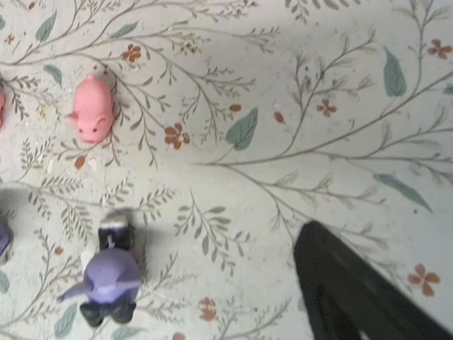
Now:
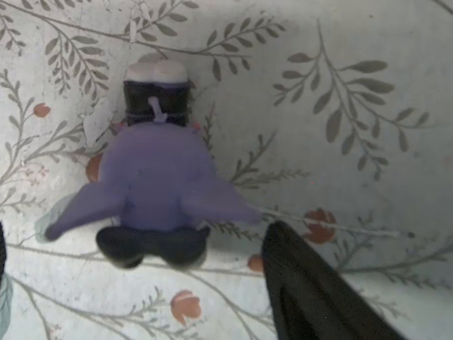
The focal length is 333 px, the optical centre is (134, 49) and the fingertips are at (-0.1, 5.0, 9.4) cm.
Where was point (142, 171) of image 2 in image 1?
[100, 270]
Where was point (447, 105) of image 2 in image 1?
[258, 227]
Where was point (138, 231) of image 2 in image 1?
[99, 304]
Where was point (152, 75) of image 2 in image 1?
[111, 224]
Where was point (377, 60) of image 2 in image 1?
[220, 206]
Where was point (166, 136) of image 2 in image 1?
[111, 253]
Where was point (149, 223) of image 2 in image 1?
[104, 298]
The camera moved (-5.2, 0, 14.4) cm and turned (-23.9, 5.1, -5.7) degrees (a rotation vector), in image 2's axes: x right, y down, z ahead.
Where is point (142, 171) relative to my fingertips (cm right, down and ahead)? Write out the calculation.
In image 1: (100, 270)
Lens distortion: small
Corrected for the turn = (100, 270) rotated by (23.9, -5.1, 5.7) degrees = (65, 103)
Shift in x = 65 - 142 = -77 px
Pixels from centre = 65 - 134 = -69 px
Depth = (focal length × move right - pixels from centre × move ahead) / shift = (333 × (-5.2) - (-69) × 14.4) / (-77) = (-1731.6 - (-993.6)) / (-77) = -738 / (-77) = 9.6 cm
Right of the camera ≈ 0.2 cm
Down from the camera ≈ 3.3 cm
From the fingertips = (right, down, depth) - fingertips = (0.2, 3.3, 9.6) - (-0.1, 5.0, 9.4) = (0.3, -1.7, 0.2) cm
Between the fingers? maybe
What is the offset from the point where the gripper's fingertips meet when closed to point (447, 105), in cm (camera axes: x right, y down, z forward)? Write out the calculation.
In image 1: (258, 227)
Lens distortion: small
Corrected for the turn = (258, 227) rotated by (23.9, -5.1, 5.7) degrees = (203, 80)
Shift in x = 203 - 447 = -244 px
Pixels from centre = 203 - 134 = 69 px
Depth = (focal length × move right - pixels from centre × move ahead) / shift = (333 × (-5.2) - 69 × 14.4) / (-244) = (-1731.6 - 993.6) / (-244) = -2725.2 / (-244) = 11.2 cm
Right of the camera ≈ 10.6 cm
Down from the camera ≈ 1.7 cm
From the fingertips = (right, down, depth) - fingertips = (10.6, 1.7, 11.2) - (-0.1, 5.0, 9.4) = (10.7, -3.3, 1.8) cm
Between the fingers? no
